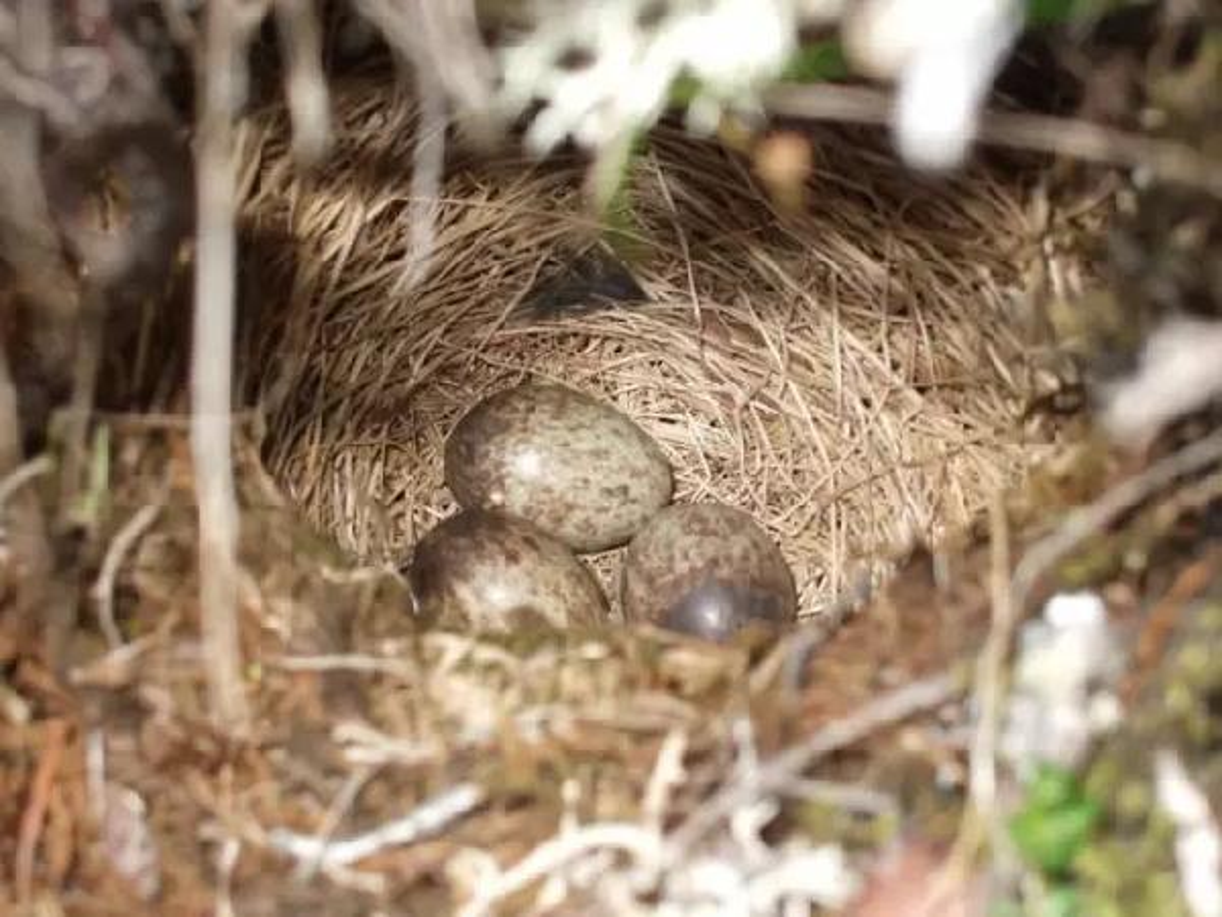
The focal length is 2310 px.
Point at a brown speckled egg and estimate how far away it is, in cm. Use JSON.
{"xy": [559, 465], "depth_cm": 22.6}
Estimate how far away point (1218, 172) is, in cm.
14.9
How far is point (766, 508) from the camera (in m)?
0.235
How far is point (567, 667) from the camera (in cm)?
17.1
